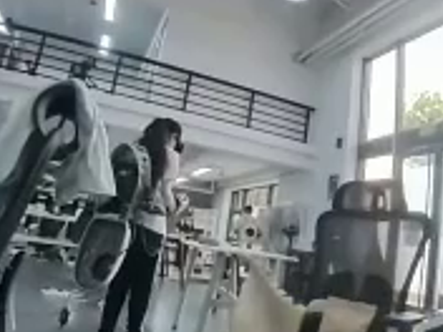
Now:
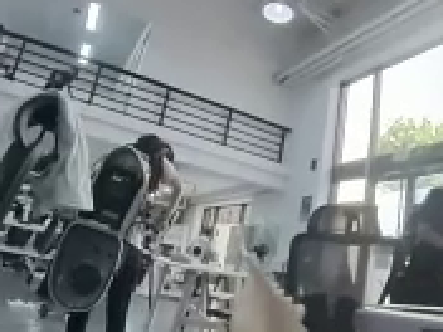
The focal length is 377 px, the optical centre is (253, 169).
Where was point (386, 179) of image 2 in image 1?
[413, 155]
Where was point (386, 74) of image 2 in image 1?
[409, 47]
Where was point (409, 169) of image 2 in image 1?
[436, 144]
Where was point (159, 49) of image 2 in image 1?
[178, 34]
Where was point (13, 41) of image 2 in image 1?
[33, 36]
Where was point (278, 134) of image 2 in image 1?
[302, 114]
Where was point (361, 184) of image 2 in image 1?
[388, 161]
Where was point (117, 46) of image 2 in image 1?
[136, 35]
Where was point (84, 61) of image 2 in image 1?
[104, 52]
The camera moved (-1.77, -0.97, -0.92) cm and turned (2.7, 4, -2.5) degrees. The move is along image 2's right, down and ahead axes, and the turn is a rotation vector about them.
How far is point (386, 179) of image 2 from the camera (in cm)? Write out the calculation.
Same point in image 1: (413, 155)
Lens distortion: too large to triangulate
Estimated depth ≈ 526.1 cm
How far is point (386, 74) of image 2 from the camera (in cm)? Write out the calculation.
Same point in image 1: (409, 47)
Lens distortion: too large to triangulate
Estimated depth ≈ 575.5 cm
